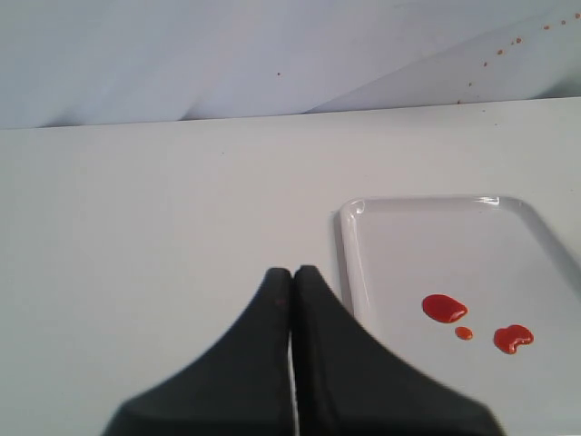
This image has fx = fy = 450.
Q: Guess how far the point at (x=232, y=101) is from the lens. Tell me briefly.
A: In camera coordinates, the point at (x=232, y=101) has a depth of 673 mm.
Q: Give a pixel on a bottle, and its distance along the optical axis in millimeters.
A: I can't spot any bottle.
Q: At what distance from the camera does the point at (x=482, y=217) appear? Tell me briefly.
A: The point at (x=482, y=217) has a depth from the camera of 449 mm.
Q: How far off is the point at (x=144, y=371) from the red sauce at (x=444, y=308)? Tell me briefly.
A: From the red sauce at (x=444, y=308) to the point at (x=144, y=371) it is 228 mm.
